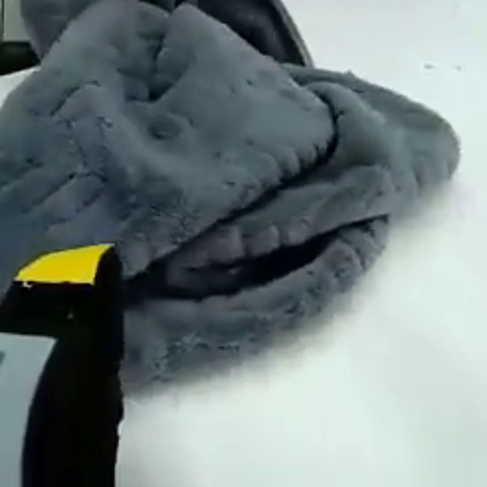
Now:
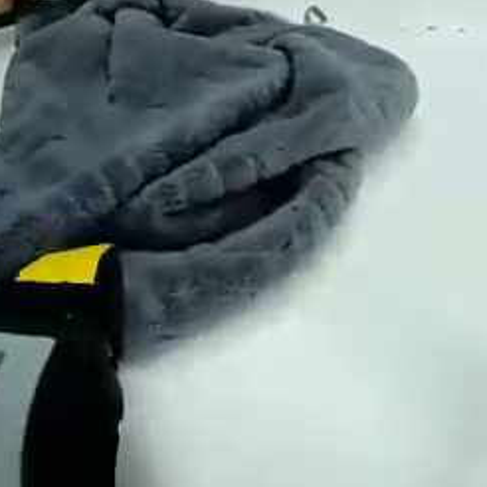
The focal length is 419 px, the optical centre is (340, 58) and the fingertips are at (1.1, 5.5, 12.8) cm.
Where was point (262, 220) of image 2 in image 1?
[276, 281]
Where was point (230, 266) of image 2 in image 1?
[232, 324]
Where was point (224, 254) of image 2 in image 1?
[228, 312]
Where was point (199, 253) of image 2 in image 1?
[208, 307]
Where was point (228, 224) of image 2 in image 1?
[241, 281]
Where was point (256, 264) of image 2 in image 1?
[260, 323]
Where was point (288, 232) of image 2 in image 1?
[297, 296]
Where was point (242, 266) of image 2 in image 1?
[244, 324]
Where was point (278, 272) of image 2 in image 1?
[283, 332]
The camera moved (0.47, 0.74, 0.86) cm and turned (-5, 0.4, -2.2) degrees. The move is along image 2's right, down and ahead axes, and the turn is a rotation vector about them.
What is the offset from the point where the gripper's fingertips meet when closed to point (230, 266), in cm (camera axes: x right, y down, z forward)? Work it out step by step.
Same point in image 1: (232, 324)
Lens distortion: too large to triangulate
Depth by eye ~ 15.1 cm
Right of the camera ~ -4.5 cm
Down from the camera ~ 8.4 cm
From the fingertips = (right, down, depth) - fingertips = (-4.5, 8.4, 15.1) - (1.1, 5.5, 12.8) = (-5.6, 2.9, 2.3) cm
Would closing now pinch that exact spot? no
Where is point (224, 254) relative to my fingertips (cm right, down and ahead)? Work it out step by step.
Same point in image 1: (228, 312)
Lens distortion: too large to triangulate
Depth by eye ~ 15.2 cm
Right of the camera ~ -4.7 cm
Down from the camera ~ 7.9 cm
From the fingertips = (right, down, depth) - fingertips = (-4.7, 7.9, 15.2) - (1.1, 5.5, 12.8) = (-5.8, 2.4, 2.4) cm
Would closing now pinch that exact spot? no
